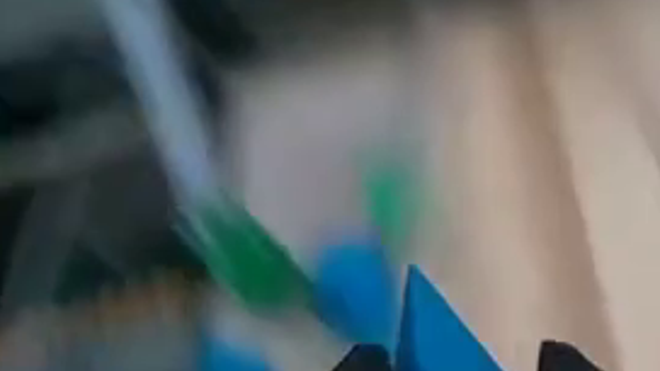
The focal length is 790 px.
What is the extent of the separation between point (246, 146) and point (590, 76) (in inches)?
7.55

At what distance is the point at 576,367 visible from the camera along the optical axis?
0.310 feet

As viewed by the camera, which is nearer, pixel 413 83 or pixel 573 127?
pixel 573 127

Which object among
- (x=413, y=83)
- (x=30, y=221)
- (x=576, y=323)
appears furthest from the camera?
(x=30, y=221)

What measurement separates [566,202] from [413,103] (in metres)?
0.109

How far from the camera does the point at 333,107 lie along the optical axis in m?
0.447

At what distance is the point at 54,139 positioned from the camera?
52.7 cm

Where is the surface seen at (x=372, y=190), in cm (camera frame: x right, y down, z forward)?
(2.2, 0.3, 40.0)

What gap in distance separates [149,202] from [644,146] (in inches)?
10.52

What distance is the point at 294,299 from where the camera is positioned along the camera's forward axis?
375 millimetres

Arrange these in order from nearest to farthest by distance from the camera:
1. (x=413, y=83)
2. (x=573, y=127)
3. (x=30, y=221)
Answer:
(x=573, y=127)
(x=413, y=83)
(x=30, y=221)

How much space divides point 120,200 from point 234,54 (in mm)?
107

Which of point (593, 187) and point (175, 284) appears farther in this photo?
point (175, 284)

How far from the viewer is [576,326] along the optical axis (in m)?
0.315

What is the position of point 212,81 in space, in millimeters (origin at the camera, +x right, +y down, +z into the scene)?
(-64, -57, 448)

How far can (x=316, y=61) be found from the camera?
0.473 m

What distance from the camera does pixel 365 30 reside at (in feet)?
1.536

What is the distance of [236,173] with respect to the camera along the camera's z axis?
17.53 inches

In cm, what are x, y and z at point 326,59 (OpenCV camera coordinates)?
(-0.1, -7.3, 47.1)

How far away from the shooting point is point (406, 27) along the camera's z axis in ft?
1.501

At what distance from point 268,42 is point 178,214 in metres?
0.117

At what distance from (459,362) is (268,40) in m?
0.400
